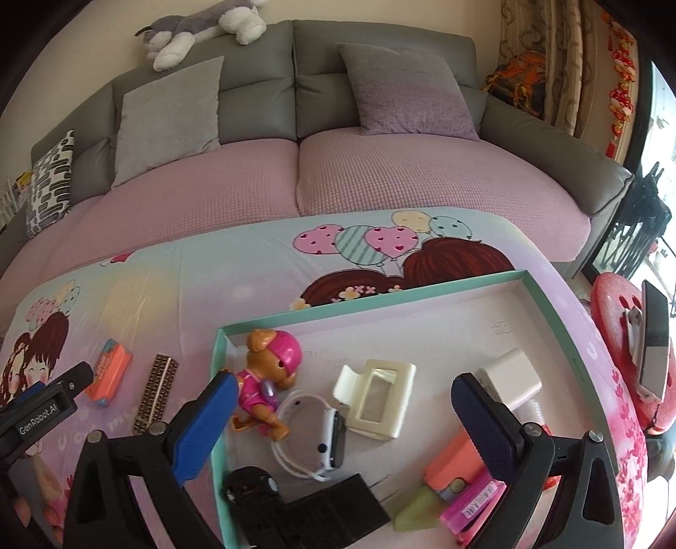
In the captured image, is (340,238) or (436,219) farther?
(436,219)

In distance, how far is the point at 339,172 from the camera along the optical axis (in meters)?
0.45

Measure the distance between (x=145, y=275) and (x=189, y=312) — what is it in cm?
11.7

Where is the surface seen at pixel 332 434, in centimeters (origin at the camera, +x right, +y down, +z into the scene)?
(-0.6, 7.7, 13.3)

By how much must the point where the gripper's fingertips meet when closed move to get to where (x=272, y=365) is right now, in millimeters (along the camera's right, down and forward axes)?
(-47, 8, 33)

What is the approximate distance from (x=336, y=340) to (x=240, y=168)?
18.79 inches

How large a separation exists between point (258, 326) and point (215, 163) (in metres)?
0.54

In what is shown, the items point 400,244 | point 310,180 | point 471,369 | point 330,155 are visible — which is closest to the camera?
point 471,369

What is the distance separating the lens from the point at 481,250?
27.6 cm

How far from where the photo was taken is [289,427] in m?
0.16

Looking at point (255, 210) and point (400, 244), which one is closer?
point (400, 244)

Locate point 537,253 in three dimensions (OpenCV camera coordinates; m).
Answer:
(0.273, -0.063, 0.287)

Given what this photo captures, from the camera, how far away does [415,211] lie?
0.34 meters

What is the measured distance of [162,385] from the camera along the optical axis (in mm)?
172

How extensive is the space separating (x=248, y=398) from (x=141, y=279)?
249mm

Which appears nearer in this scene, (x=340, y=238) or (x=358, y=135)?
(x=340, y=238)

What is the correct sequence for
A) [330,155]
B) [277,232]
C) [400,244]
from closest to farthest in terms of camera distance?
[400,244] → [277,232] → [330,155]

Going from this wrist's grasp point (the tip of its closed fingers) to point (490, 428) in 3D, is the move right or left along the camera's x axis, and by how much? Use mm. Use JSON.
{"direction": "right", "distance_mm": 49}

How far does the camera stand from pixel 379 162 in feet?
1.50

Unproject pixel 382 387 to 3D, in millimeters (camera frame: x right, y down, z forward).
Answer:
(25, 56, 157)

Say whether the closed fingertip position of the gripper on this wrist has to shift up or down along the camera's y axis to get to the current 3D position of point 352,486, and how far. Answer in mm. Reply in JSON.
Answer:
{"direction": "down", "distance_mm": 69}

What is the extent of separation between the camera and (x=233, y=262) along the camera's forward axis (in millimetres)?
276

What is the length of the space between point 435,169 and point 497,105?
2.442 ft

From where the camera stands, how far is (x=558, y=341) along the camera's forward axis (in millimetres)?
177

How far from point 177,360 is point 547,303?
0.35 meters

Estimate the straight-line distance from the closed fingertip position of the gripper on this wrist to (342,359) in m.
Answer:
0.07

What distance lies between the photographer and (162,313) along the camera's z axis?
9.06 inches
